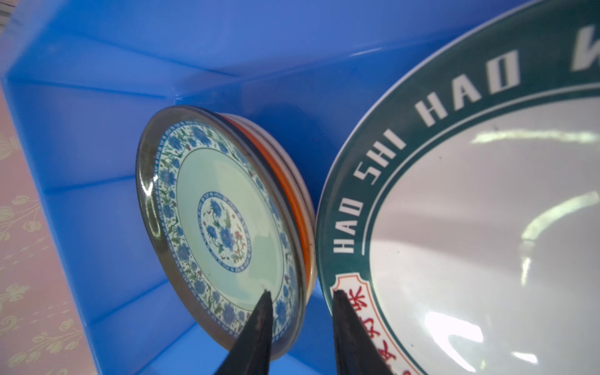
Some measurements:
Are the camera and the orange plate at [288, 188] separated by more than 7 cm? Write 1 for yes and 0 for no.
1
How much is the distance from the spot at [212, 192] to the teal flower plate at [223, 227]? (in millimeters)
23 mm
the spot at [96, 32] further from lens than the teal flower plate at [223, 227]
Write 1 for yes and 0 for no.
0
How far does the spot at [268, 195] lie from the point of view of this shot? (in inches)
4.1 in
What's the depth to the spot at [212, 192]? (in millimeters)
138 mm
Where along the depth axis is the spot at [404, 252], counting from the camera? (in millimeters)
104 mm
